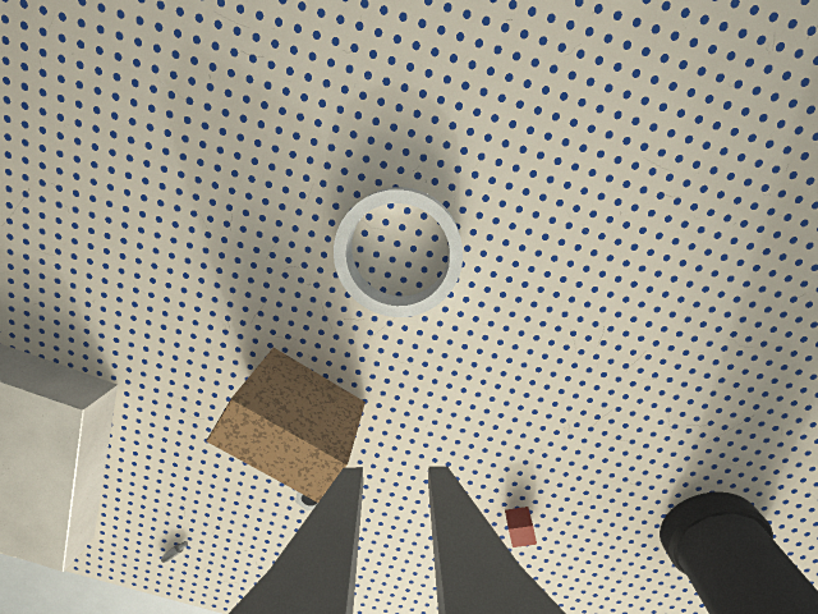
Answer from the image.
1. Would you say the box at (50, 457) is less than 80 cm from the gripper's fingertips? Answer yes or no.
Yes
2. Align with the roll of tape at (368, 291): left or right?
Left
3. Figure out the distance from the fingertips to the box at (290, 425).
Roughly 21 cm
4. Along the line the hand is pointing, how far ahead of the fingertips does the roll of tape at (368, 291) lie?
Roughly 22 cm
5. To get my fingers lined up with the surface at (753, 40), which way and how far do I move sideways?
Right 23 cm
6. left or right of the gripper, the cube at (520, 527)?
Right
